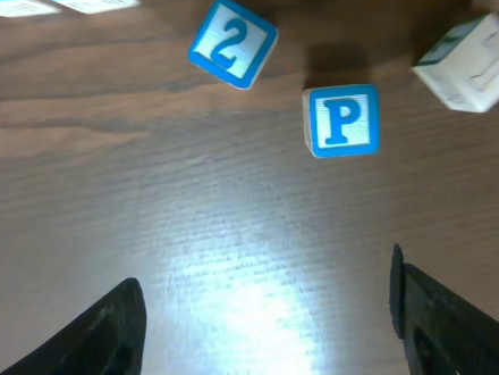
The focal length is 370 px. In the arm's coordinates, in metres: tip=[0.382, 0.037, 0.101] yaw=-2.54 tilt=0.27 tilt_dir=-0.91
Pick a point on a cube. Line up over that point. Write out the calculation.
Cube: pixel (479, 61)
Spot straight below the gripper: (263, 200)
Gap right in the image ≈ 0.091 m
Gap up in the image ≈ 0.071 m
Image right, in the arm's axes = (cos(yaw), sin(yaw)) = (cos(-2.54), sin(-2.54)) = (-0.824, -0.566)
Image up, in the arm's axes = (-sin(yaw), cos(yaw)) = (0.566, -0.824)
Move = gap right × image right + gap up × image up = 0.091 × (-0.824, -0.566) + 0.071 × (0.566, -0.824) = (-0.035, -0.110) m
Target = tip + move = (0.382, 0.037) + (-0.035, -0.110) = (0.347, -0.073) m
Length of the move = √((-0.035)² + (-0.110)²) = 0.115 m
Lined up before moving (within 0.02 m)? 0.115 ≥ 0.02, so no
